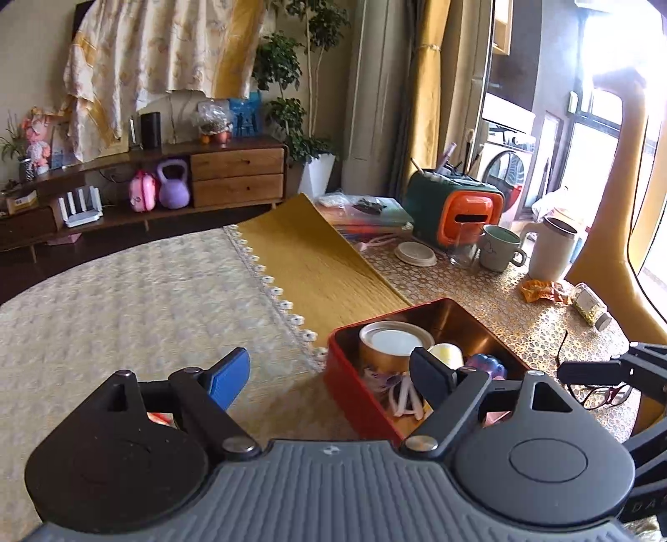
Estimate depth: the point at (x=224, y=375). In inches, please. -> 4.3 inches
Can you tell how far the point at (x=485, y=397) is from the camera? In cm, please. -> 8.1 centimeters
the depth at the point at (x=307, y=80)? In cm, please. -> 152.9 centimeters
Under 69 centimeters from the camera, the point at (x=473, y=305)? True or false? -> true
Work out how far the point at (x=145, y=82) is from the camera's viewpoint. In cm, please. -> 121.0 centimeters
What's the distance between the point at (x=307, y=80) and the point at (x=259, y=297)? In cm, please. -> 158.3 centimeters
